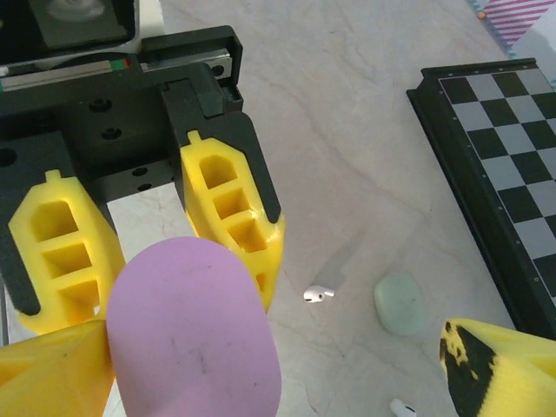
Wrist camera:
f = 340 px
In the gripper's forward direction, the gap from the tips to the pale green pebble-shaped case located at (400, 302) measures nineteen centimetres.
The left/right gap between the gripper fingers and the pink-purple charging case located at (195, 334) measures two centimetres to the left.
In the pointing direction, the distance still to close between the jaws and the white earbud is twenty centimetres.
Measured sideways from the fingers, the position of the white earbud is four centimetres to the right.
